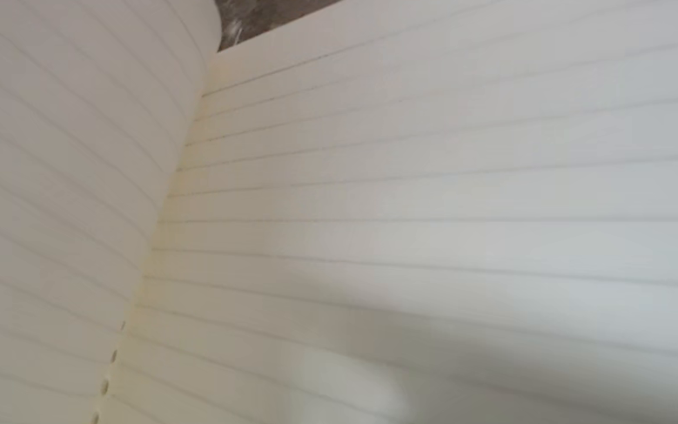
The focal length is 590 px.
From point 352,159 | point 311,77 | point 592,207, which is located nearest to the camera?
point 592,207

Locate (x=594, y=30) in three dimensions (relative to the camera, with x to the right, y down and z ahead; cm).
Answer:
(4.5, -3.2, 11.8)

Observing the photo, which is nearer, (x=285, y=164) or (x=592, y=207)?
(x=592, y=207)

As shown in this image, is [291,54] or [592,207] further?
[291,54]

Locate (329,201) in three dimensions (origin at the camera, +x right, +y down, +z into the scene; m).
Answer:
(-0.004, -0.003, 0.150)

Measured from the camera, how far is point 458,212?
0.125 m

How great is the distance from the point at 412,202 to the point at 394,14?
52mm

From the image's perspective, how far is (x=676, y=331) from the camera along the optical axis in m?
0.097

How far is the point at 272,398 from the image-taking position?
0.142m

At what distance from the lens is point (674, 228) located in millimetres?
101

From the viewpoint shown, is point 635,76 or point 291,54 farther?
point 291,54

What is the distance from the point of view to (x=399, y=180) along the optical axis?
138 millimetres

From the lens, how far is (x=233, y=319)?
0.524 ft

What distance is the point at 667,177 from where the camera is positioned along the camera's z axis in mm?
103

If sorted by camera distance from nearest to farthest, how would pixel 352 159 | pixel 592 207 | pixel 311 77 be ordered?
pixel 592 207 → pixel 352 159 → pixel 311 77

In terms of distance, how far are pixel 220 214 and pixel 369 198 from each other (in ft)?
0.187

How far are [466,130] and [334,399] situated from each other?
5.9 centimetres

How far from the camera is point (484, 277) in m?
0.118

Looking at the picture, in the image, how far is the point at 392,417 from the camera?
0.401ft

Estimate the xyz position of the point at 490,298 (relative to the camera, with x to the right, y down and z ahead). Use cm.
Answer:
(2.5, 1.3, 11.6)

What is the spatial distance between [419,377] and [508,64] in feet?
0.200

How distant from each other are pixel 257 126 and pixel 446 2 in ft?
0.216
